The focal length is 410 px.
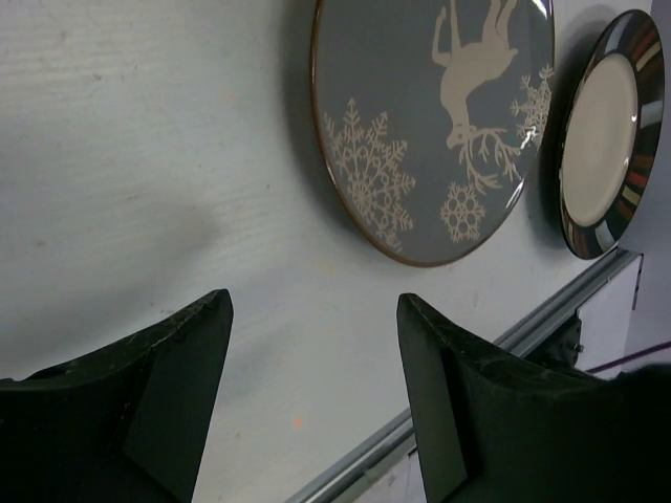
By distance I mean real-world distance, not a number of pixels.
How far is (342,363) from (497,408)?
20.6 centimetres

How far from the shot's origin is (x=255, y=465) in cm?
23.8

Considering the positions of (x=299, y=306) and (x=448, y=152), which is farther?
(x=448, y=152)

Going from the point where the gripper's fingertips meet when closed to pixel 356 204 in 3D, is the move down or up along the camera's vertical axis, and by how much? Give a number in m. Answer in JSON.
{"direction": "up", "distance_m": 0.043}

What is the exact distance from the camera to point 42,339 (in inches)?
6.17

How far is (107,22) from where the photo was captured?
146 mm

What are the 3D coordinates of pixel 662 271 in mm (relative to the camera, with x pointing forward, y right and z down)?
(565, 465, 23)

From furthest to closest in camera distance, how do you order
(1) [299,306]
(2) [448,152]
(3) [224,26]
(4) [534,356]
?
(4) [534,356], (2) [448,152], (1) [299,306], (3) [224,26]

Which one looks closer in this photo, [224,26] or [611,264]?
[224,26]

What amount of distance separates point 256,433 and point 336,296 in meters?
0.090

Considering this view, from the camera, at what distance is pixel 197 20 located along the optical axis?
164mm

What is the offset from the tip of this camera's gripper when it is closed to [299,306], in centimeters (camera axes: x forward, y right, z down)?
(8.0, -1.0, 1.2)

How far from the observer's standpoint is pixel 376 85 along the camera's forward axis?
216mm

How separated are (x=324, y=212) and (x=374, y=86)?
0.071 metres

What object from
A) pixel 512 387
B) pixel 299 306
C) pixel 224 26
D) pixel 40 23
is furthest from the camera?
pixel 299 306

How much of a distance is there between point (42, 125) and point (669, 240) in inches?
26.99

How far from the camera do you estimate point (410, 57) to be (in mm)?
226

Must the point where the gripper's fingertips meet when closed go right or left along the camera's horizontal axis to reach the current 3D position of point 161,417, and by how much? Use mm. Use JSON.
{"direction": "left", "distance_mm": 31}

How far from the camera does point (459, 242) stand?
0.276m

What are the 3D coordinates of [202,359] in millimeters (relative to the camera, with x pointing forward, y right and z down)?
(119, -36, 30)

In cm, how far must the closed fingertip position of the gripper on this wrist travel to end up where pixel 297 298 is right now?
7.9

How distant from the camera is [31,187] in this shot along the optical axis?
0.144 m

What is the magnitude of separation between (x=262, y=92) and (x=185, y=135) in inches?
1.65

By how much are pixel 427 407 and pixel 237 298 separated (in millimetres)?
124

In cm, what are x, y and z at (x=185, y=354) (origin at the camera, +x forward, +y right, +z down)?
(10.4, -3.6, 2.5)

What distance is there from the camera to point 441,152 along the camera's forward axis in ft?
0.846

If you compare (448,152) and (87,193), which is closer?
(87,193)
